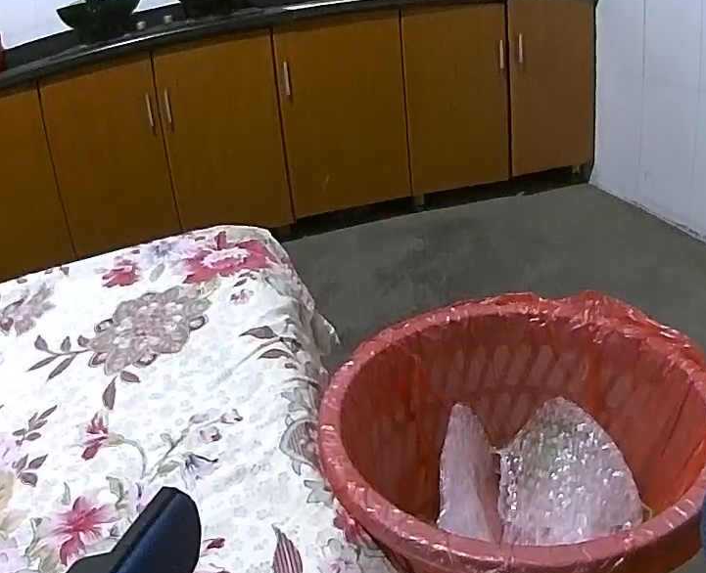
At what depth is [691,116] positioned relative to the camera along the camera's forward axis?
1598 millimetres

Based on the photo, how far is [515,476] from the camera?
1.534 feet

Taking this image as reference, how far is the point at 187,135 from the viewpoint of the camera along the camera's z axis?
5.926 ft

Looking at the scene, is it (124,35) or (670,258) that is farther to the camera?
(124,35)

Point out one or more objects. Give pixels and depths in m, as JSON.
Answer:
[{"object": "thin red bag", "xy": [609, 306], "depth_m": 0.474}, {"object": "floral cloth", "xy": [61, 422], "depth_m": 0.434}, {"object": "red basket", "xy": [522, 354], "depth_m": 0.505}]

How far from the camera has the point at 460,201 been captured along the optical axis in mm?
2194

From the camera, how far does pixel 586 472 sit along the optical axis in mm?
403

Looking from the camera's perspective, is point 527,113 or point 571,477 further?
point 527,113

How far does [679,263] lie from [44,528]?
170.8 cm

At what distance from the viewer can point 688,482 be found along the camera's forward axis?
0.313 m

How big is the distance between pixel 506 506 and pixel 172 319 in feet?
1.145

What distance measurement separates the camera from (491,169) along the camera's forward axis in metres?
2.114

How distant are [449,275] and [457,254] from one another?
0.137 meters

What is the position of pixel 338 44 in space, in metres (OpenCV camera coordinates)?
(-0.066, -0.763, 1.803)

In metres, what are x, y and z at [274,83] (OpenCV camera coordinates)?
(-0.258, -0.631, 1.807)

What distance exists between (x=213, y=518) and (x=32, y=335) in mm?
373

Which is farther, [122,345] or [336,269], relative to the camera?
[336,269]

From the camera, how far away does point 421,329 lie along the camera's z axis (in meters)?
0.486
